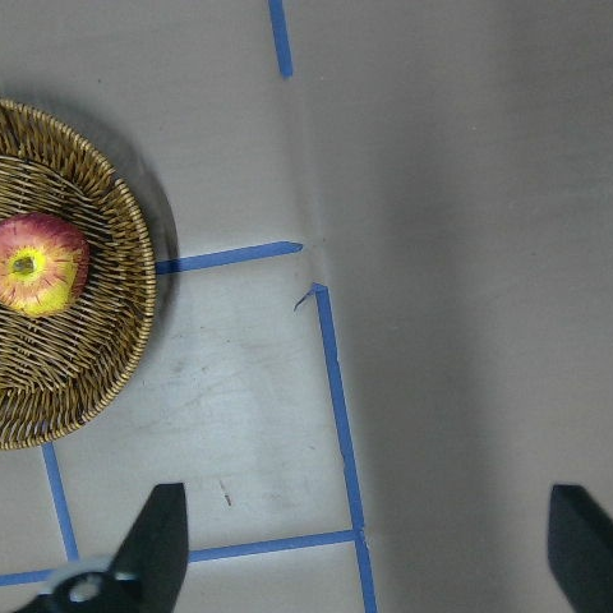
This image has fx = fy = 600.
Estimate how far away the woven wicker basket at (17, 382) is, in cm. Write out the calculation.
Physical size ≈ 24.1 cm
Edge pixels: (24, 106), (24, 446)
Size in pixels = 446 − 106 = 340 px
Depth = focal length × physical size / size in pixels = 600 × 24.1 / 340 = 42.5 cm
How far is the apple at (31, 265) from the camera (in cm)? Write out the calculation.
Physical size ≈ 6.7 cm
Edge pixels: (11, 308), (56, 217)
Size in pixels = √((56 − 11)² + (308 − 217)²) = 102 px
Depth = focal length × physical size / size in pixels = 600 × 6.7 / 102 = 39.4 cm
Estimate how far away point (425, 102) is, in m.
0.425
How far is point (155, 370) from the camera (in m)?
0.466
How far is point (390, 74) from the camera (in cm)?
42.2
